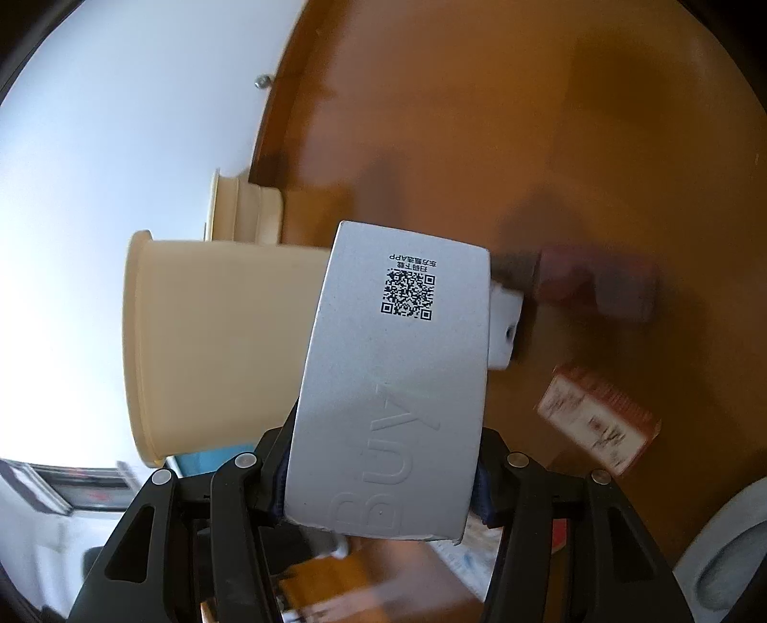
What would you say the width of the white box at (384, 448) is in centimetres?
5.5
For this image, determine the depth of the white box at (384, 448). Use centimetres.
7.8
